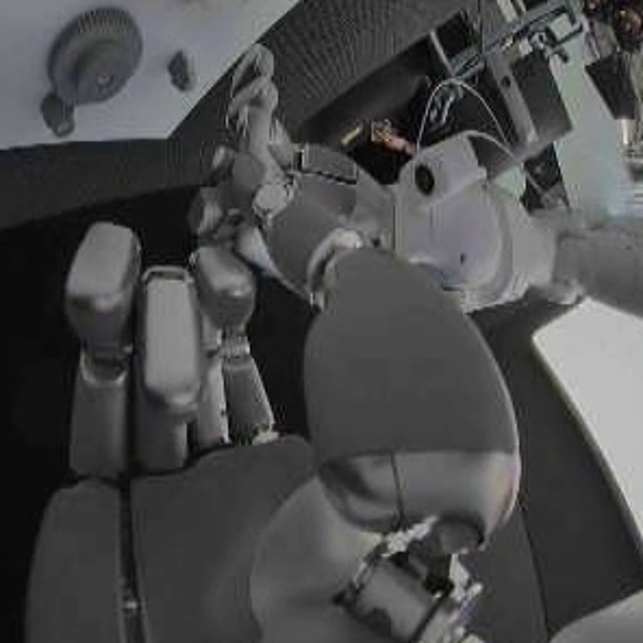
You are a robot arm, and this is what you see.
Q1. Compute the norm of the vector from the surface at <283, 72> to the surface at <400, 18>. Answer in cm.
A1. 21.7

Q2. Out of the surface at <98, 40> and the surface at <509, 357>, which is closer in?
A2. surface at <98, 40>

Q3. What's nearer the camera in this picture, the surface at <400, 18> or the surface at <520, 348>?
A3. surface at <400, 18>

